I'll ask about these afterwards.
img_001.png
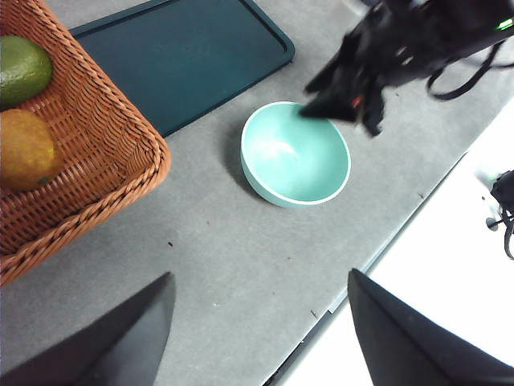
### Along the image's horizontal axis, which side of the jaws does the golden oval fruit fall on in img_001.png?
left

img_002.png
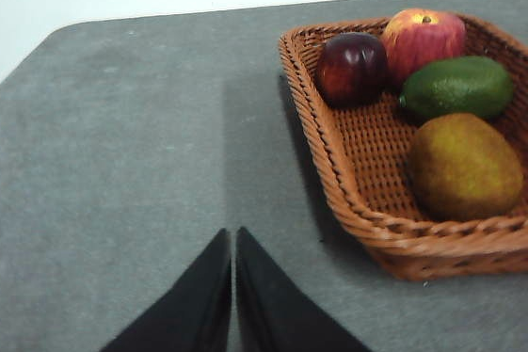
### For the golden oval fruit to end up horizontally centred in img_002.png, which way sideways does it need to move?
left

